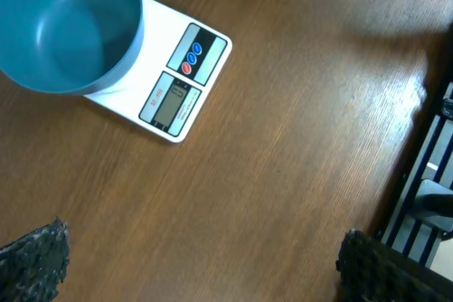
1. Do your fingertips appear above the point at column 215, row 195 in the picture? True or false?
False.
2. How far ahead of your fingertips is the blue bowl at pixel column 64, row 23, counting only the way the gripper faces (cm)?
Something like 31.9 cm.
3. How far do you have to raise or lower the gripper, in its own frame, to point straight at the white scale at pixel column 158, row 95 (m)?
Move the gripper 0.039 m down.
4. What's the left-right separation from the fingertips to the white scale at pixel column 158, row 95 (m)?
Just about 0.062 m left.
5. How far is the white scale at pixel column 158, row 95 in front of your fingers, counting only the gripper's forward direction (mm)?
282 mm more.
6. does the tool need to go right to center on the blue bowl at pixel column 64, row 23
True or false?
False
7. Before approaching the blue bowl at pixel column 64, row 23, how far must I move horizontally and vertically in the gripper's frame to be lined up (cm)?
Move 18.0 cm left and 4.3 cm up.
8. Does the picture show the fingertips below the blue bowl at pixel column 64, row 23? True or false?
True.
